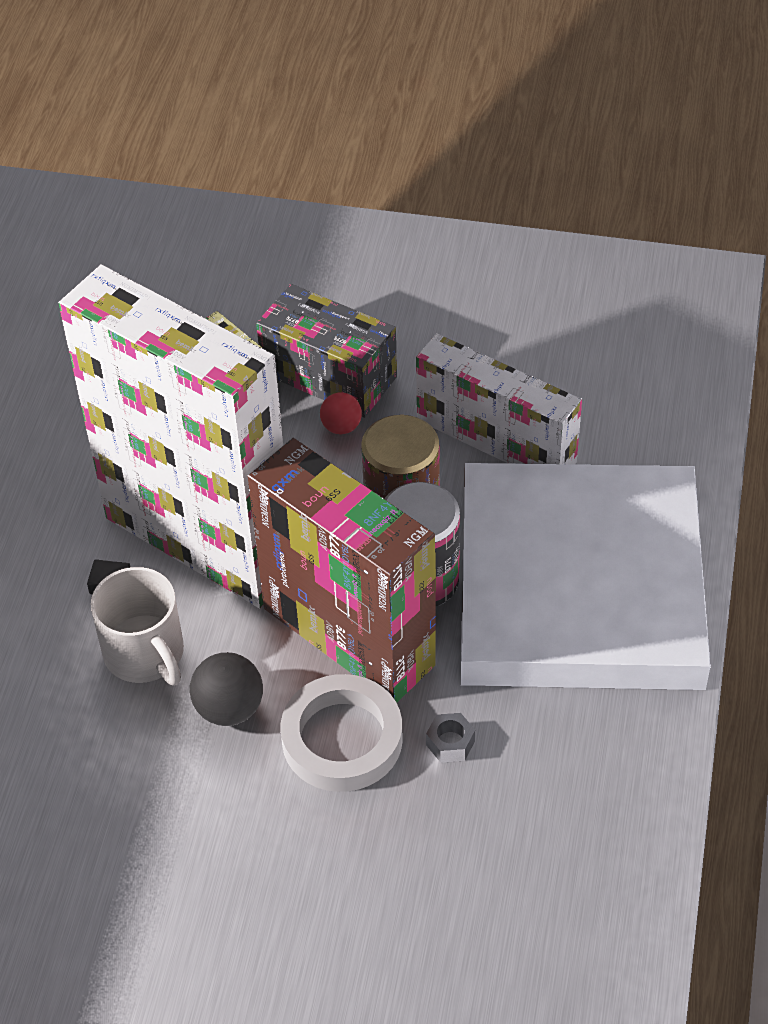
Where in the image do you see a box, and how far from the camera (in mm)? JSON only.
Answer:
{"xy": [174, 423], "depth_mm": 1707}

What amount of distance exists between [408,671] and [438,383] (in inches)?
12.65

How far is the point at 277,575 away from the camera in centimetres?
178.2

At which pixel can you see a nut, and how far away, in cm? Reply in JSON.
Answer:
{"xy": [454, 726], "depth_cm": 175.5}

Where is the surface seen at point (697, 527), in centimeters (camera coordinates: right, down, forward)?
(30.0, 1.5, 185.1)

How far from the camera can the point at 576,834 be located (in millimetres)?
1695

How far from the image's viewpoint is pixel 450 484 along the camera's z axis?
1.94 metres

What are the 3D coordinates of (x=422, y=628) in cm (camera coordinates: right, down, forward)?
(3.5, 10.5, 173.8)

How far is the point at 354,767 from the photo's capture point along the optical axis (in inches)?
67.51

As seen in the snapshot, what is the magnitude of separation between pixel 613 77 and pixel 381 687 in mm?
2077

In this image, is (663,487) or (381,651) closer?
(381,651)

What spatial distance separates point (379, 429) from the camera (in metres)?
1.84

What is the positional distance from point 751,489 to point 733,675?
1.129 ft

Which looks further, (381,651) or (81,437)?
(81,437)

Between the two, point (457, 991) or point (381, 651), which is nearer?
point (457, 991)

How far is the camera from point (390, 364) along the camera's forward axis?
2.00 meters

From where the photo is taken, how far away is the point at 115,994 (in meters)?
1.61

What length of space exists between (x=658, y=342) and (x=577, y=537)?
0.31 m

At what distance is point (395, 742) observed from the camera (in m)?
1.73
